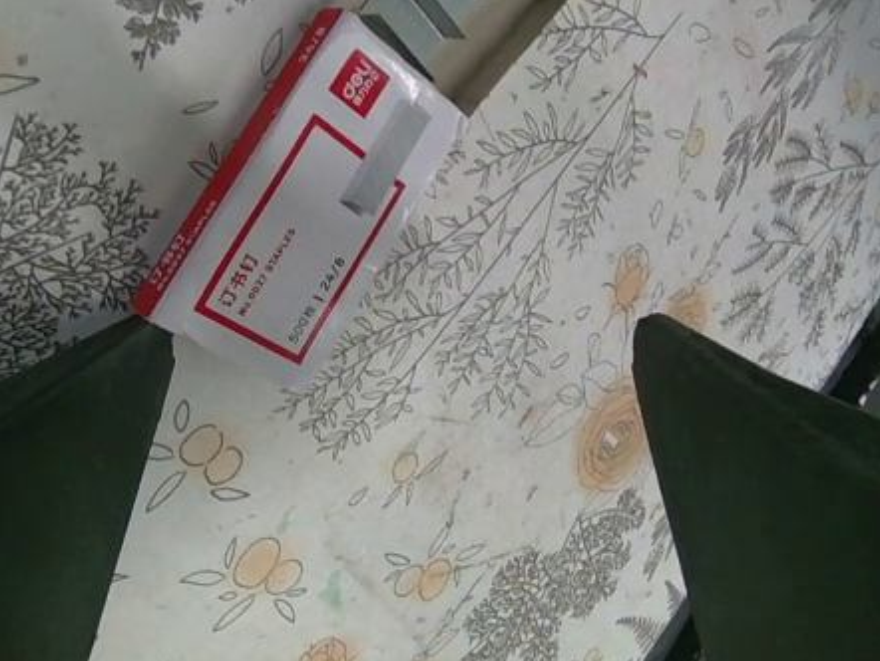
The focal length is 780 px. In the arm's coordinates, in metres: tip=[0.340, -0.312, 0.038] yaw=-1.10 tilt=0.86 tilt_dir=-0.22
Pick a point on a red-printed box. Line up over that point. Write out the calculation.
Red-printed box: at (271, 263)
Spot straight below the gripper: (344, 299)
Error right in the picture ≈ -0.017 m
Error up in the picture ≈ 0.011 m
Picture right, in the arm's axes = (cos(yaw), sin(yaw)) = (cos(-1.10), sin(-1.10)) = (0.454, -0.891)
Picture up, in the arm's axes = (-sin(yaw), cos(yaw)) = (0.891, 0.454)
Move = error right · picture right + error up · picture up = -0.017 · (0.454, -0.891) + 0.011 · (0.891, 0.454) = (0.002, 0.020) m
Target = tip + move = (0.340, -0.312) + (0.002, 0.020) = (0.342, -0.292) m
Length of the move = √(0.002² + 0.020²) = 0.02010 m
Lined up already (within 0.02 m)? 0.02010 ≥ 0.02, so no
